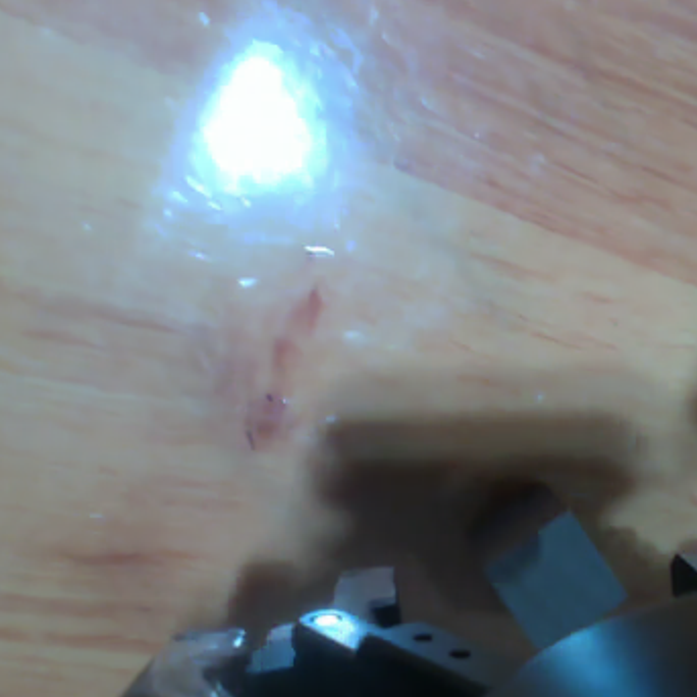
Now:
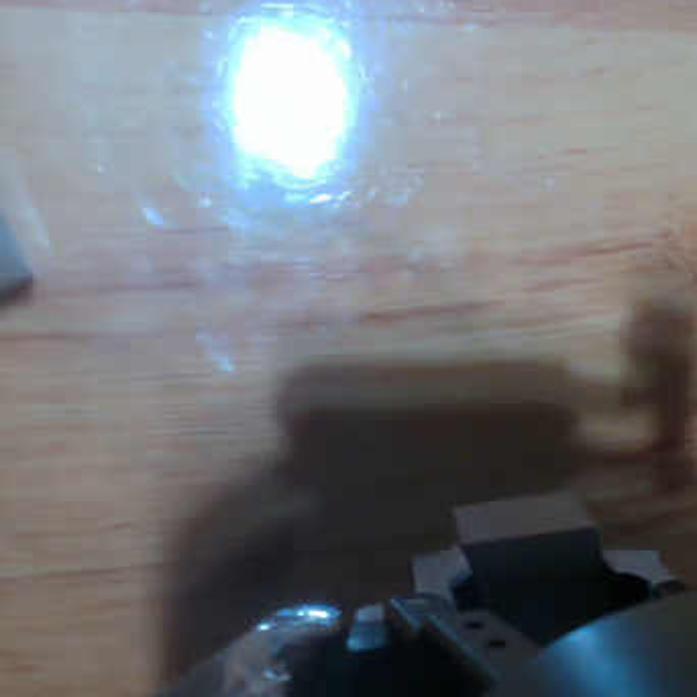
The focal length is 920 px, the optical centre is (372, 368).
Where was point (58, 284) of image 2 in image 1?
out of view
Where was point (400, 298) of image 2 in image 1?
out of view
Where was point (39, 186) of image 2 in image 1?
out of view
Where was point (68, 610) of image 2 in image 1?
out of view
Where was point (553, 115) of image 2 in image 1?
[111, 155]
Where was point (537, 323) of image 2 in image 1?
[26, 372]
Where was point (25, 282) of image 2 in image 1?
out of view
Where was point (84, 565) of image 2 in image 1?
out of view
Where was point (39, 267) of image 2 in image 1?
out of view
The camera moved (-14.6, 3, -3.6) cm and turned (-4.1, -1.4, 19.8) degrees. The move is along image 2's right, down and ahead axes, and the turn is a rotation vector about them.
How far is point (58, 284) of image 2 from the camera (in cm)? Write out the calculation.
Match in image 1: out of view, so can't triangulate
Estimated depth ~ 29.4 cm
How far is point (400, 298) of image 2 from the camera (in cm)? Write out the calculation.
Match in image 1: out of view, so can't triangulate
Estimated depth ~ 30.3 cm
